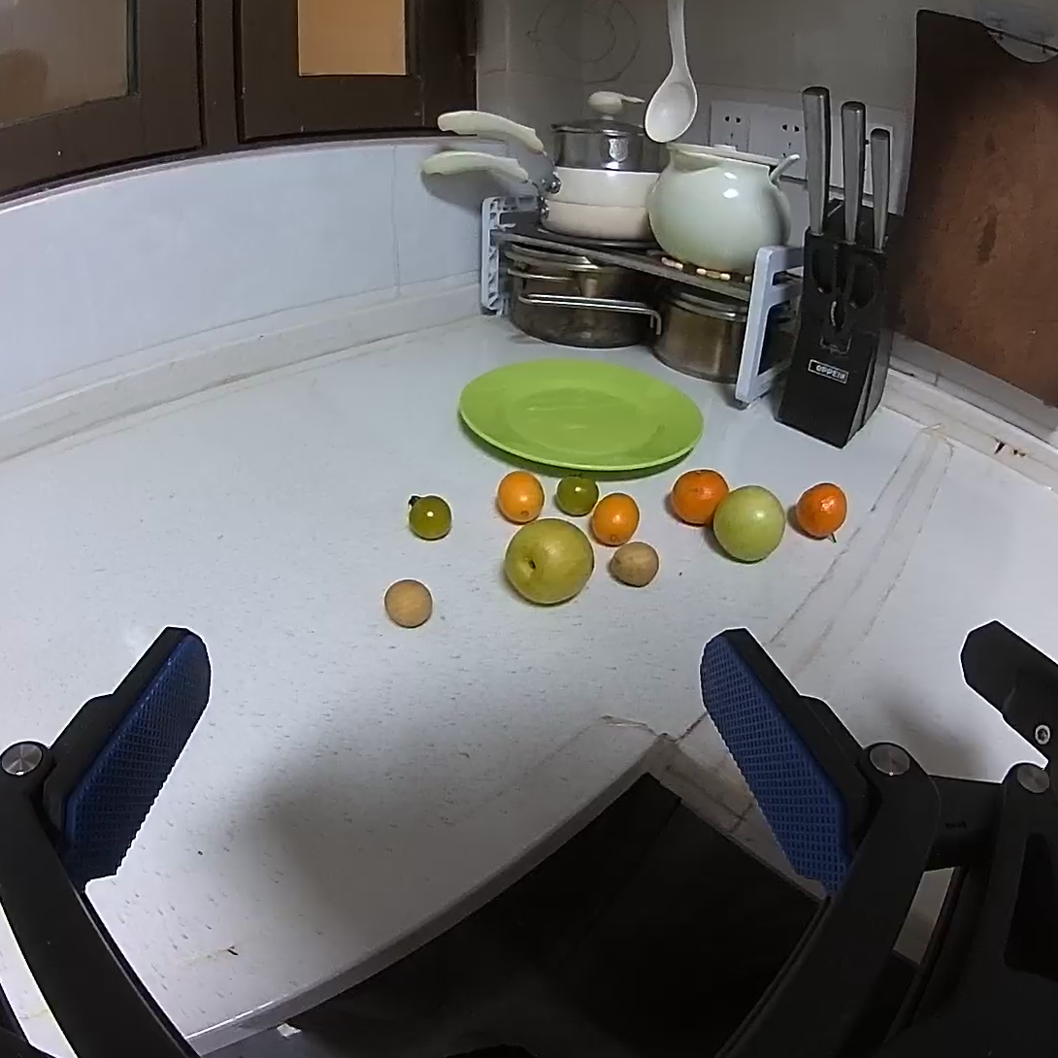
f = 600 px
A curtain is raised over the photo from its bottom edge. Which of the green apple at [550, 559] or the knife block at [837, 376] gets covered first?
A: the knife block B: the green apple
B
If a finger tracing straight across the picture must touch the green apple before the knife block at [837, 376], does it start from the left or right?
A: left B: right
A
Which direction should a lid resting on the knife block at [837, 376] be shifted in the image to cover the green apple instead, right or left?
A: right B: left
B
